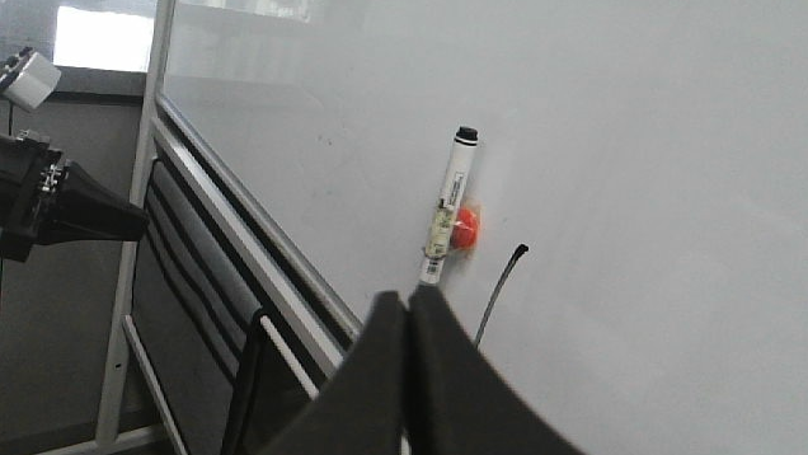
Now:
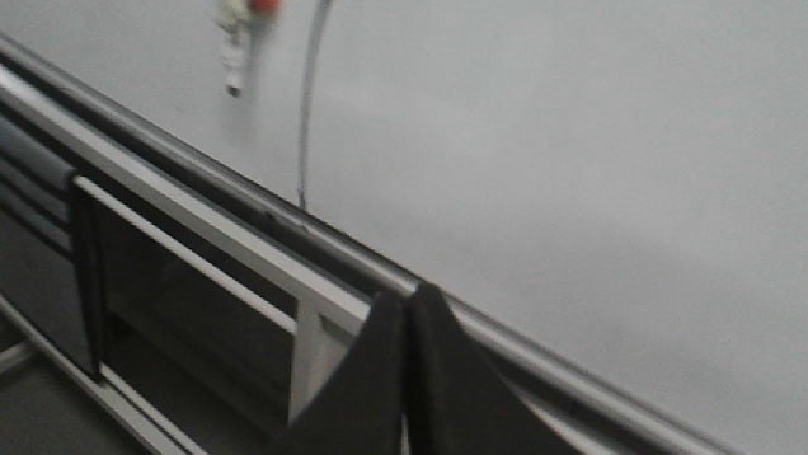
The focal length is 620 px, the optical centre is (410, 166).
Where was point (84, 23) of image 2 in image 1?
[310, 201]
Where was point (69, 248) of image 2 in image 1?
[235, 375]
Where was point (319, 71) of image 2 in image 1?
[495, 310]
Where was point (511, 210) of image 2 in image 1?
out of view
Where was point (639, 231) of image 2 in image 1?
out of view
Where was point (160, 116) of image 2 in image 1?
[348, 294]
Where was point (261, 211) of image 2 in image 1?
hidden
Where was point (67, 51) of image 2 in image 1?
[289, 217]
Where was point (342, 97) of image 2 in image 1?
[511, 339]
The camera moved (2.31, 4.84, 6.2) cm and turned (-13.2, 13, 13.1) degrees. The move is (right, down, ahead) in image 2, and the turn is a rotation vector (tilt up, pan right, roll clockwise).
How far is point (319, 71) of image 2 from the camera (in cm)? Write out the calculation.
In image 1: (495, 310)
Lens distortion: small
Corrected for the turn = (495, 310) rotated by (13.2, -13, -13.1) degrees = (367, 158)
Shift in y = 158 - 71 = 87 px
Pixels from centre = 158 - 166 = -8 px
Depth = (focal length × move down - pixels from centre × move ahead) / shift = (620 × 4.84 - (-8) × 6.2) / 87 = (3000.8 - (-49.6)) / 87 = 3050.4 / 87 = 35.1 cm
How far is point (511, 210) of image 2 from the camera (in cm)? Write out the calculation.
In image 1: out of view, so can't triangulate
Depth by eye ≈ 30.9 cm
